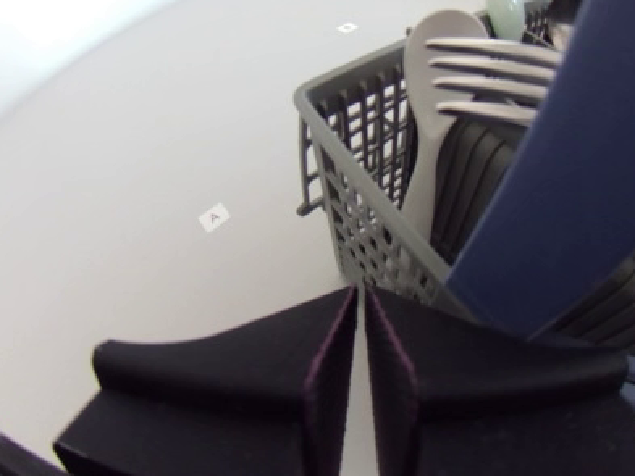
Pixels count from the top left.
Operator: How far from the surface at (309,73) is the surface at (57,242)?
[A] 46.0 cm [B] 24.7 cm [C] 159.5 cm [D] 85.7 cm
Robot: B
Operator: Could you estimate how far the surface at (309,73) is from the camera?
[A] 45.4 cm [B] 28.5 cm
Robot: B
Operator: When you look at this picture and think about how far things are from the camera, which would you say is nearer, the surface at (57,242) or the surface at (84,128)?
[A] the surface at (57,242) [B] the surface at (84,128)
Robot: A
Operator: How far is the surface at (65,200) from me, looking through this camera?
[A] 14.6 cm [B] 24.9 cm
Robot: B
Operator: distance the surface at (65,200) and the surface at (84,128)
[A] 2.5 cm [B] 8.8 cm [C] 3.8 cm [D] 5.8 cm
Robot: B
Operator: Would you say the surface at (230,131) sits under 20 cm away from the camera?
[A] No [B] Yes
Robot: A
